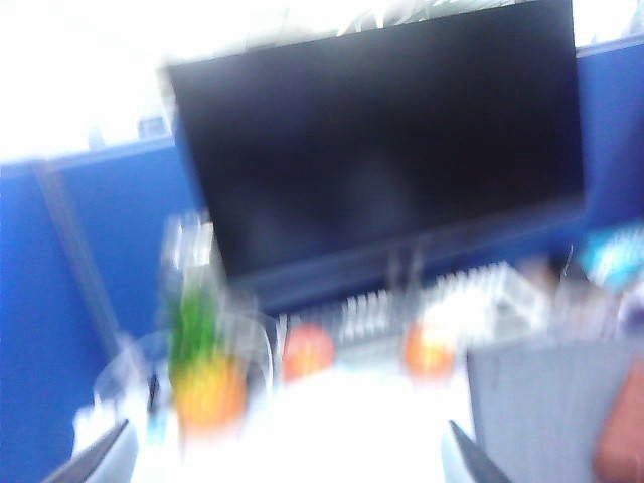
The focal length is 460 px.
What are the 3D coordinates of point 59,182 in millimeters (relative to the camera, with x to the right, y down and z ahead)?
(-423, -94, 718)

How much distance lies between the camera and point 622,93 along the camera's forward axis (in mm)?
849

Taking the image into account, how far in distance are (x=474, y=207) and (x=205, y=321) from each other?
1.438 feet

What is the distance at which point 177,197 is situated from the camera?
2.474ft

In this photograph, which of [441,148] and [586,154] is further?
[586,154]

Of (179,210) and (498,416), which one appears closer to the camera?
(498,416)

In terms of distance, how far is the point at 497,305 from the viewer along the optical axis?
29.23 inches

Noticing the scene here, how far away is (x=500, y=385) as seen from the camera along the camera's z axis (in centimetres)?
56.6

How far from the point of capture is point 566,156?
2.393 feet

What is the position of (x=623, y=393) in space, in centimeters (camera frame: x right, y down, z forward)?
(29.7, 15.4, 46.5)

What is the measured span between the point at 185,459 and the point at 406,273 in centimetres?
46.2

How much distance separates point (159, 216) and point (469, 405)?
0.55m

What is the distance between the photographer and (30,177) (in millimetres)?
648

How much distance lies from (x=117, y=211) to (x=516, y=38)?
66.5 cm

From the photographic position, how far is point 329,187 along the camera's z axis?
0.66 meters

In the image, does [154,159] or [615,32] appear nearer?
[154,159]

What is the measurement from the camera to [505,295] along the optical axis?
2.503 feet

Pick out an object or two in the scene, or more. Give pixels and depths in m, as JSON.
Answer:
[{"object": "sleeve", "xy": [543, 404], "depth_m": 0.525}, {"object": "case", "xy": [624, 436], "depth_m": 0.420}]
